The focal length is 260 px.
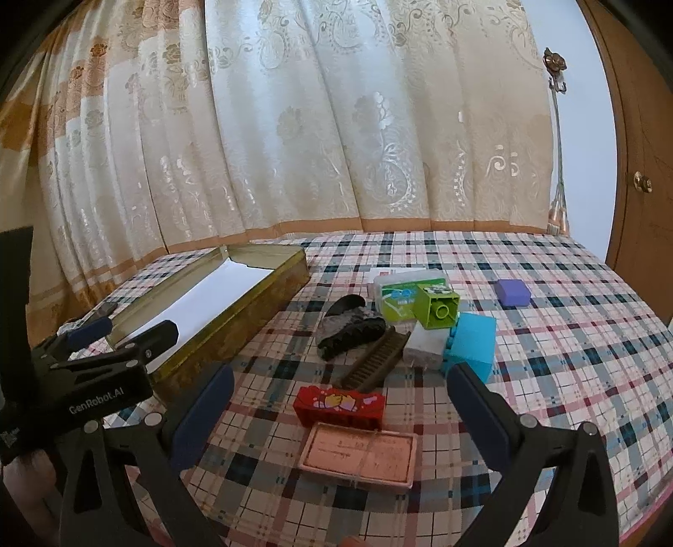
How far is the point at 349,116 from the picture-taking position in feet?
1.413

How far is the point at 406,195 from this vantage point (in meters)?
0.496

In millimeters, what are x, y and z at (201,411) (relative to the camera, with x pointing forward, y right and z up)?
(70, -46, -41)

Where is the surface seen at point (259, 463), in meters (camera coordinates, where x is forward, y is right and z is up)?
(0.154, -0.060, -0.129)

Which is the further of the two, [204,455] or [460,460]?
[204,455]

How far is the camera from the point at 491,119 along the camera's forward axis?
355mm

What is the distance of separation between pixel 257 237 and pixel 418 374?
521mm

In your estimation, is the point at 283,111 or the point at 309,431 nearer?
the point at 309,431

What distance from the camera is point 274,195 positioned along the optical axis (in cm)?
56.2

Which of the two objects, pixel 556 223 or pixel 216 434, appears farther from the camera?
pixel 556 223

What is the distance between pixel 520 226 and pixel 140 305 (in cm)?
75.3

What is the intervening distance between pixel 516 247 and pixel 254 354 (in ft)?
1.609

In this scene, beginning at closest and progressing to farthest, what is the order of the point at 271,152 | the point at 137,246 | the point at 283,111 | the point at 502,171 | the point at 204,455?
the point at 204,455 < the point at 502,171 < the point at 283,111 < the point at 271,152 < the point at 137,246

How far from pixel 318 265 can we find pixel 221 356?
24.6 centimetres

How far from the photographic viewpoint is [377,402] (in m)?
0.162

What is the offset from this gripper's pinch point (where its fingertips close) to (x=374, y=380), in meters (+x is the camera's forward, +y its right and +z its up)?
(0.074, 0.028, -0.039)

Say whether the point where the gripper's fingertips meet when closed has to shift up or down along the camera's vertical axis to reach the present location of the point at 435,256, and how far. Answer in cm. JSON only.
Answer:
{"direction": "up", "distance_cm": 9.3}

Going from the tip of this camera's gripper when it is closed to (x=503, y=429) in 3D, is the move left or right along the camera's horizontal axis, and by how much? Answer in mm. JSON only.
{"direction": "right", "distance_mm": 48}

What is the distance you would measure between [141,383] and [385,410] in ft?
0.561

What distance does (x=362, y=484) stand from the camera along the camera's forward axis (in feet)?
0.442

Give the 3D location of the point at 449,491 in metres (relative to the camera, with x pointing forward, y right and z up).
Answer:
(0.118, 0.071, -0.131)

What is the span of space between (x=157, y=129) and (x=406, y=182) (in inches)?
25.90

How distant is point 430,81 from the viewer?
358mm

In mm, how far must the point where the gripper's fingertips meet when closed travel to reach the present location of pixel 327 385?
102

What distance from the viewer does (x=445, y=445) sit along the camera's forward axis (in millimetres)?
150

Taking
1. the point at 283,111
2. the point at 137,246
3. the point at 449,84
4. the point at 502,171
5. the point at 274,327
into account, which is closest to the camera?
the point at 274,327

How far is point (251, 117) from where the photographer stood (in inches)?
18.11
